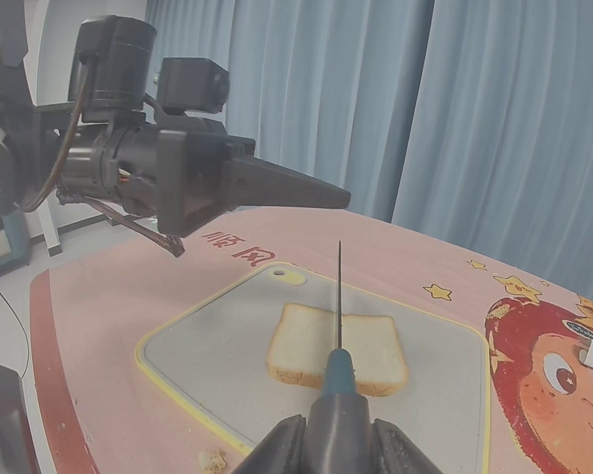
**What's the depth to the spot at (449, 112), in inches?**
Around 31.3 in.

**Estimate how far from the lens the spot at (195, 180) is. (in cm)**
Around 12.2 cm.

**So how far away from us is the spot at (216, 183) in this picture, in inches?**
Around 5.6 in.

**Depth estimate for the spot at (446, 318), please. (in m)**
Around 0.220 m.

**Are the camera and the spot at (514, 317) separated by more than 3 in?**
Yep.

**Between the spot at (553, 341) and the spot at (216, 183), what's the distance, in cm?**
Around 35.1 cm.

